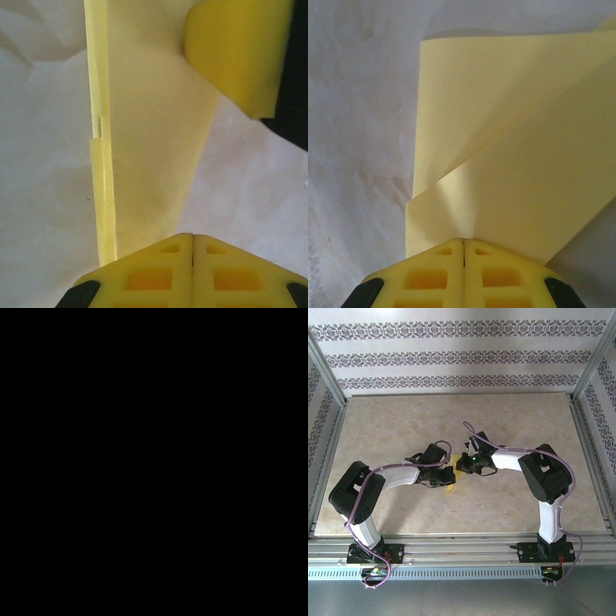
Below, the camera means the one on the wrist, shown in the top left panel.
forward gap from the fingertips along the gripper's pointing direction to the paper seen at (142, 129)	17 mm
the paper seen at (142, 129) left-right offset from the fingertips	16 mm left
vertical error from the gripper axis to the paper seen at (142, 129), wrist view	33 mm up
